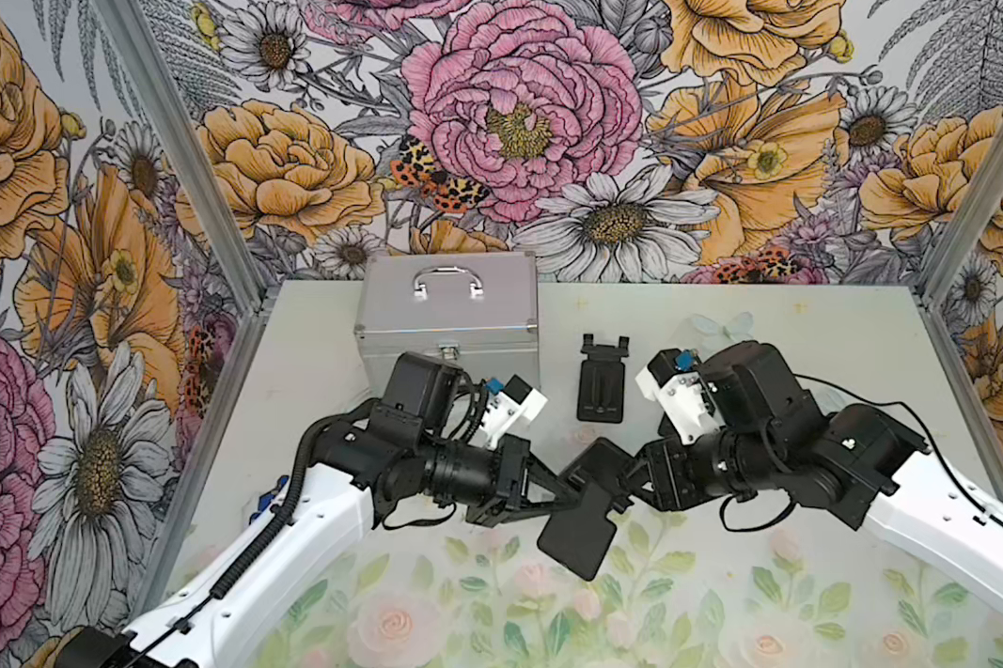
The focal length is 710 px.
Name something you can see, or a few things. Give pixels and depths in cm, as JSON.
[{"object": "black folded phone stand front", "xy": [602, 378], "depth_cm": 102.9}]
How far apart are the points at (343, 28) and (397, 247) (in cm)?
37.3
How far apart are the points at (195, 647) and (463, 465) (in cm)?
28.0
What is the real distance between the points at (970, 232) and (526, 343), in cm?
75.7
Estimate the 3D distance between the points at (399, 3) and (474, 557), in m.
0.715
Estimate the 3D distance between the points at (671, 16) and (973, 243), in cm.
63.7
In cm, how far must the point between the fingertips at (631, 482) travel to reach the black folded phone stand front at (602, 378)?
30.3
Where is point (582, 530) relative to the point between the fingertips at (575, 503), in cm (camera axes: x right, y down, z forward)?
0.7, 2.8, 0.1
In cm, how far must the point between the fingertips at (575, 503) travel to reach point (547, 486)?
3.5
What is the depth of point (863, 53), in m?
0.956
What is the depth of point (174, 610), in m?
0.448
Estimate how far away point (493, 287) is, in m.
1.023
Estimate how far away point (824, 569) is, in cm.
91.6
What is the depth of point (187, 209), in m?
1.082
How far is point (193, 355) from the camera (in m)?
1.095
